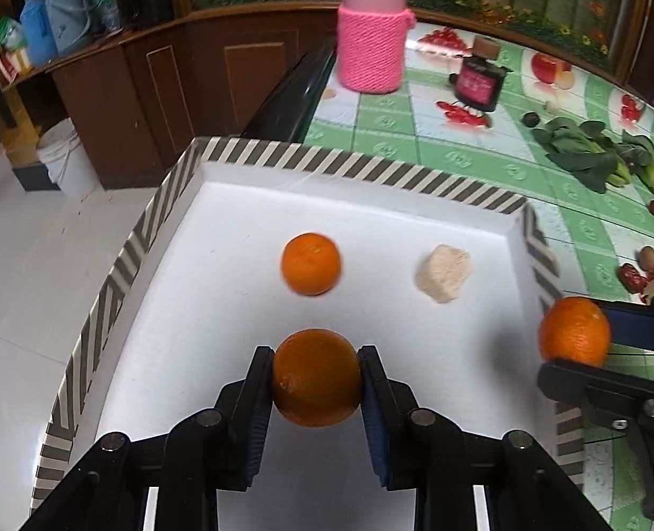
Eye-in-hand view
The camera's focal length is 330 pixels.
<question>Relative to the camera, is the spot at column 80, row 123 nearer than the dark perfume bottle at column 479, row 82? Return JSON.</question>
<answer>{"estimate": false}</answer>
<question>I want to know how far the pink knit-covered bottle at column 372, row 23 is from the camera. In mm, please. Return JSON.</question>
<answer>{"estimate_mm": 264}</answer>
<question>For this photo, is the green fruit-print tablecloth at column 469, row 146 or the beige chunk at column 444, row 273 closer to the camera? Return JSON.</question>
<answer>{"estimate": "beige chunk"}</answer>
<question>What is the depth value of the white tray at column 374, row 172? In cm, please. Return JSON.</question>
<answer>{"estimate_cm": 19.2}</answer>
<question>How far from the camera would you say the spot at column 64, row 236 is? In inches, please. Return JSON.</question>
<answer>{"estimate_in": 46.9}</answer>
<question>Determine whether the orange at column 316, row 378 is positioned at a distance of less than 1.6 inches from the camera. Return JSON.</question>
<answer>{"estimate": false}</answer>
